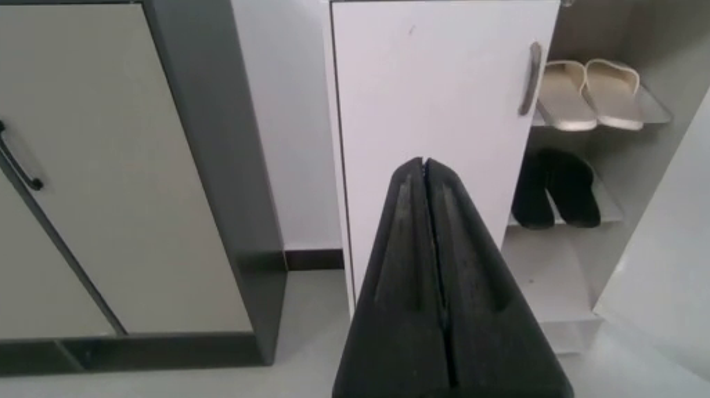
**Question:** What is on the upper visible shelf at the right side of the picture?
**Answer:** It is a pair of light cream-coloured slippers.

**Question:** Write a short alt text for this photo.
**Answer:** A robot gripper points toward a white shoe cabinet with footwear on its open shelves, beside a grey-framed cabinet.

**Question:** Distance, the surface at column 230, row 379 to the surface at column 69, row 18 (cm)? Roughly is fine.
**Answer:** Approx. 68 centimetres

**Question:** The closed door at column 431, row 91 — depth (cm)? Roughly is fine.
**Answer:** Approx. 50 centimetres

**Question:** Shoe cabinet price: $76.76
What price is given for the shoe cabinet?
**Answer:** The price given for the shoe cabinet is $76.76.

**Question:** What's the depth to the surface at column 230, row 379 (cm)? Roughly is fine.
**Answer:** Approx. 89 centimetres

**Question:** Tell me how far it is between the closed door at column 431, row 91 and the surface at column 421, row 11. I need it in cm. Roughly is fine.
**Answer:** Approx. 9 centimetres

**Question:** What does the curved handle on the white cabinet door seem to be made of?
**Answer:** It seems to be made of metal.

